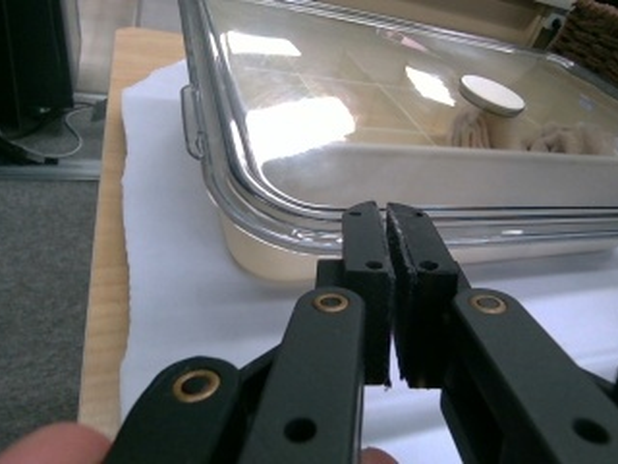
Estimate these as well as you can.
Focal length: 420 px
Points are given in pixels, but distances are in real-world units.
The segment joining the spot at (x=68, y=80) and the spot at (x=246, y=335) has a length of 147.6 centimetres.
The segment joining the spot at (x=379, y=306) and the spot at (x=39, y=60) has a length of 146.9 centimetres.
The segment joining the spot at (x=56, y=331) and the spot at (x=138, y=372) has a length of 86.3 centimetres.
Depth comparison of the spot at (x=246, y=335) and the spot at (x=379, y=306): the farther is the spot at (x=246, y=335).
